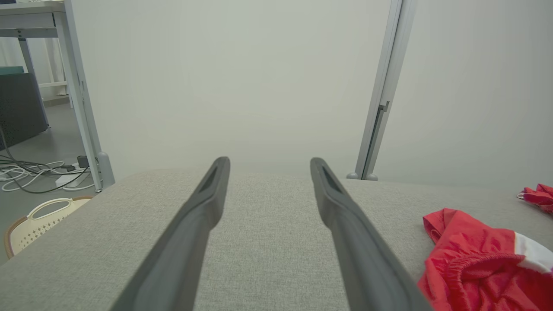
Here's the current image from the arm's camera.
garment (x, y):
(475, 263)
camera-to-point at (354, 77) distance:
26.0 inches
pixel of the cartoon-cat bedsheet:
no cartoon-cat bedsheet visible
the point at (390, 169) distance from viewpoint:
30.3 inches
